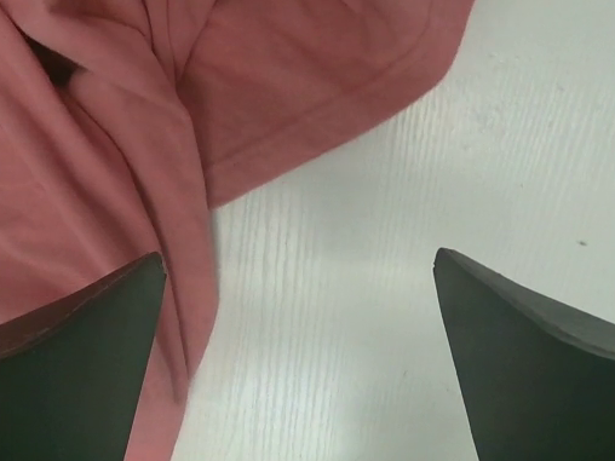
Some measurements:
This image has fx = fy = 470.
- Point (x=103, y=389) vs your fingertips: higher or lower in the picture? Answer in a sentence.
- In the picture, point (x=103, y=389) appears lower than the fingertips.
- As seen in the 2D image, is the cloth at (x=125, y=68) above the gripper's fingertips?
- Yes.
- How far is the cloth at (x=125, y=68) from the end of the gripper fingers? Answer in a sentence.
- From the end effector fingertips to the cloth at (x=125, y=68) it is 4.5 in.
